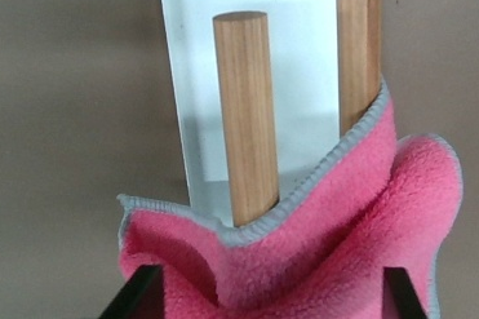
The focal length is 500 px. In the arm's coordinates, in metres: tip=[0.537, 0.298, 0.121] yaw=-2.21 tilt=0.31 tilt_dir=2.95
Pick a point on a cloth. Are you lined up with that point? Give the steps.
Cloth: at (273, 298)
Spot straight below the gripper: (273, 286)
Gap right in the image: about -0.001 m
Gap up in the image: about 0.004 m
Image right, in the arm's axes = (cos(yaw), sin(yaw)) = (cos(-2.21), sin(-2.21)) = (-0.597, -0.803)
Image up, in the arm's axes = (-sin(yaw), cos(yaw)) = (0.803, -0.597)
Move = gap right * image right + gap up * image up = -0.001 * (-0.597, -0.803) + 0.004 * (0.803, -0.597) = (0.004, -0.002) m
New position = tip + move = (0.537, 0.298) + (0.004, -0.002) = (0.541, 0.296) m
Distance to move = sqrt(0.004^2 + (-0.002)^2) = 0.004 m
Lined up (within 0.02 m)? 0.004 < 0.02, so yes
